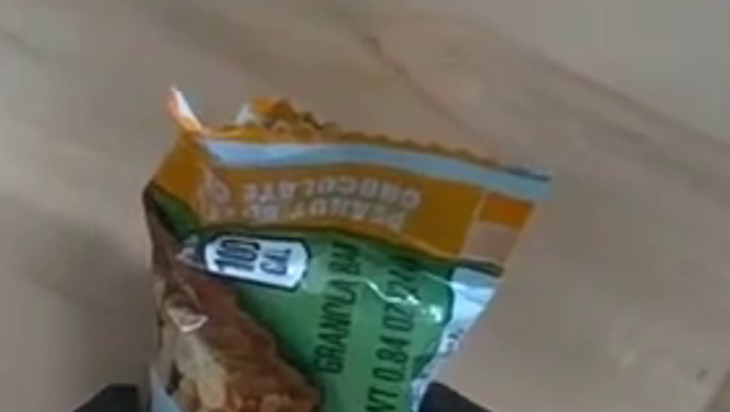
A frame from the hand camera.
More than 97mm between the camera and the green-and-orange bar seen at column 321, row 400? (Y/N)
N.
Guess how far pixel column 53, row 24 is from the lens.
~87mm.
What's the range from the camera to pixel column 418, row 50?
~92mm.
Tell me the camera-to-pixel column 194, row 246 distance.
~74mm.
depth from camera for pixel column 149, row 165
~90mm.
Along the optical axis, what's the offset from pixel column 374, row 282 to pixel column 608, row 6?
~21mm.
